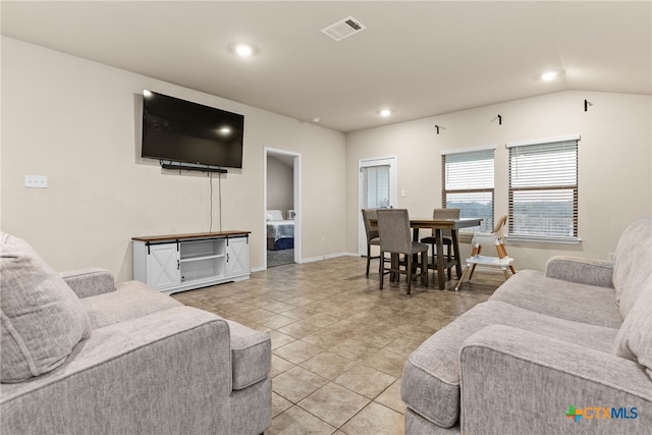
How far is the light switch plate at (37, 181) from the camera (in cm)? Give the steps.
Edge pixels: (24, 181), (47, 182)
Physical span: about 23.1 cm
Apparent span = sqrt((47 - 24)^2 + (182 - 181)^2) = 23 px
Focal length: about 330 px
Depth = focal length * physical span / apparent span = 330 * 23.1 / 23 = 331.4 cm
